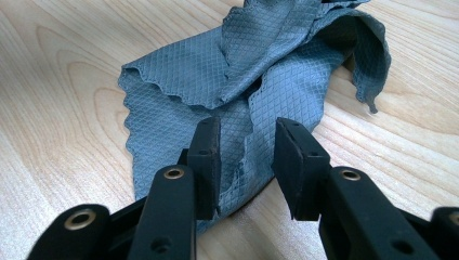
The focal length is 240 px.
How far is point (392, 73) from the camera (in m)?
0.145
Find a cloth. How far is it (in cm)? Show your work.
Position in the image: (244, 73)
Edges: (133, 167), (370, 17)
Apparent span = sqrt((370 - 133)^2 + (167 - 17)^2) = 280 px
True span ≈ 12.2 cm
Distance from the camera = focal length * true span / apparent span = 240 * 12.2 / 280 = 10.5 cm
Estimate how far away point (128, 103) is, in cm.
12.1
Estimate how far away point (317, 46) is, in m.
0.125
